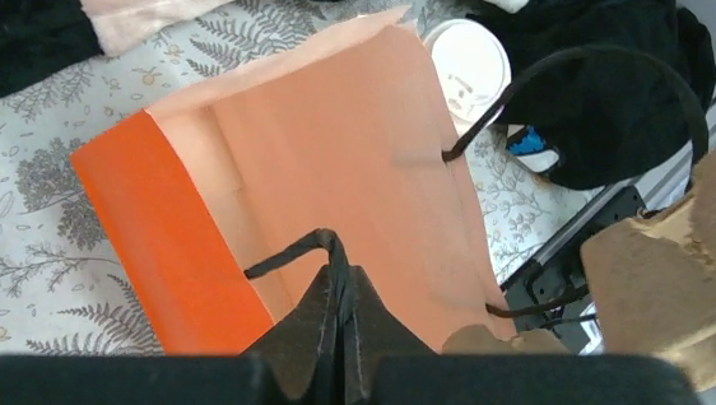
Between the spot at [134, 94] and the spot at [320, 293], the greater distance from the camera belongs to the spot at [134, 94].
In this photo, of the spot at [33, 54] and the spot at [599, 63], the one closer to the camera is the spot at [33, 54].
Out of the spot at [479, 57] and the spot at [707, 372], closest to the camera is the spot at [707, 372].
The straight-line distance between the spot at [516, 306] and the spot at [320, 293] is 0.51 m.
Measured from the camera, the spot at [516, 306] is 0.58 m away.
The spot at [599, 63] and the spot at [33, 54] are 0.50 m apart.
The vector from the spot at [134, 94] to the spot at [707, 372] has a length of 0.43 m.
